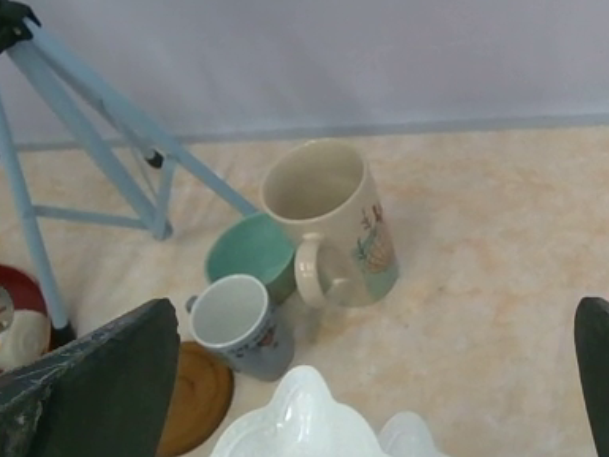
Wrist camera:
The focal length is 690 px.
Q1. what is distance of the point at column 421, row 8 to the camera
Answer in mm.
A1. About 668 mm

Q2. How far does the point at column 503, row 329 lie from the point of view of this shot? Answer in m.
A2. About 0.566 m

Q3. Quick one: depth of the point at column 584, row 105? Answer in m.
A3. About 0.696 m

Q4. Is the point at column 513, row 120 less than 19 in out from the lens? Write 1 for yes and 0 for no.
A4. 0

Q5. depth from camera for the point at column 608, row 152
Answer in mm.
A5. About 645 mm

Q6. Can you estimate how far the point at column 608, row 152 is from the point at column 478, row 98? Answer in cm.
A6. About 15.6 cm

